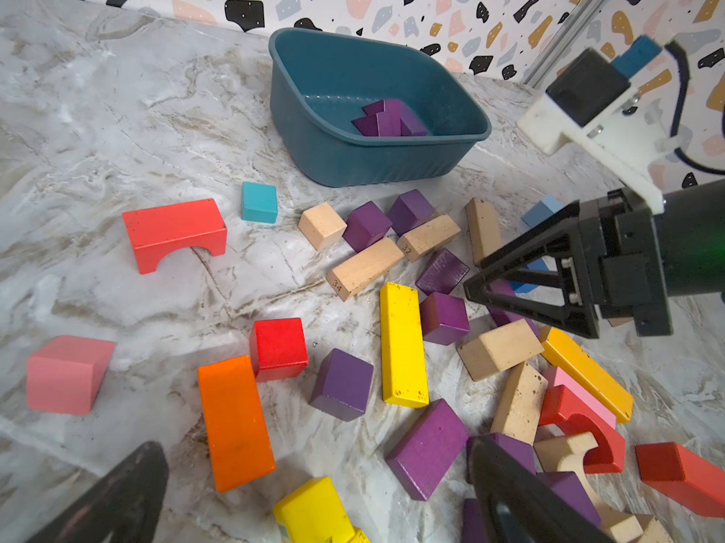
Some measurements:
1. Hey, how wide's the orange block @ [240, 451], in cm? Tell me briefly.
Maybe 2.8 cm.
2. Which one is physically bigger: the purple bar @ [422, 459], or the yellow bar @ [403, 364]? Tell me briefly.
Larger one: the yellow bar.
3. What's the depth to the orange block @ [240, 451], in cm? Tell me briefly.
Estimated at 15.1 cm.
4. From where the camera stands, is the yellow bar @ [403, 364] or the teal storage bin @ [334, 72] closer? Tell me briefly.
Should be the yellow bar.
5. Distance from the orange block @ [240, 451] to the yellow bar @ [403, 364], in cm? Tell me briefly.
Roughly 12.1 cm in a straight line.
